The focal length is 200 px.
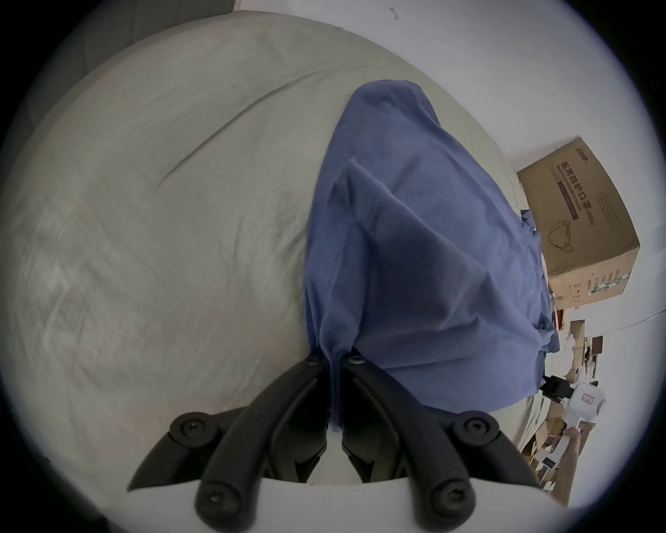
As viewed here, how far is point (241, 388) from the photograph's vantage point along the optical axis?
0.248 ft

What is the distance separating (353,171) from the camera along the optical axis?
12.9cm

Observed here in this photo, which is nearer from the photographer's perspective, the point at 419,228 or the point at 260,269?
the point at 260,269

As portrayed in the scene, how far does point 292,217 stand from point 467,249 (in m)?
0.173

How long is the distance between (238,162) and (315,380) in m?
0.124

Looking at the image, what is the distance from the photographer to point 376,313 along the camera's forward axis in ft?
0.395

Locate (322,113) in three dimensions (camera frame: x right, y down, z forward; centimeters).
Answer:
(-0.9, -13.3, 13.7)

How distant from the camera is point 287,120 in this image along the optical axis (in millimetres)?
120

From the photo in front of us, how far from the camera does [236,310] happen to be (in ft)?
0.275

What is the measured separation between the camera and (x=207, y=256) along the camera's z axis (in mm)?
83

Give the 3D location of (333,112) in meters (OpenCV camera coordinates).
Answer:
(0.000, -0.140, 0.143)

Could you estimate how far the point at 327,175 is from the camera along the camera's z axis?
12.4 cm

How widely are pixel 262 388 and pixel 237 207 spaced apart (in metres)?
0.092

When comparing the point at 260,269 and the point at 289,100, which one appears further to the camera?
the point at 289,100

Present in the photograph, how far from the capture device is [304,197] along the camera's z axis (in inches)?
4.38

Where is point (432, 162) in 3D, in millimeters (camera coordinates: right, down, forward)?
(109, -116, 180)

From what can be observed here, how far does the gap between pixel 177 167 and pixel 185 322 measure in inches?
3.49

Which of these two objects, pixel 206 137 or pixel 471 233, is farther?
pixel 471 233

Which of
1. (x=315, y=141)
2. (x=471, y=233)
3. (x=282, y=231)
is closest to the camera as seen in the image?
(x=282, y=231)

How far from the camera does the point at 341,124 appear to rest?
143mm

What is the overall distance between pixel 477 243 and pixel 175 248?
25.8 centimetres

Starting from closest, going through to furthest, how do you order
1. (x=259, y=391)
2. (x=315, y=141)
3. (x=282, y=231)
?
(x=259, y=391)
(x=282, y=231)
(x=315, y=141)

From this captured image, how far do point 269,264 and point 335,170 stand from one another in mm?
81
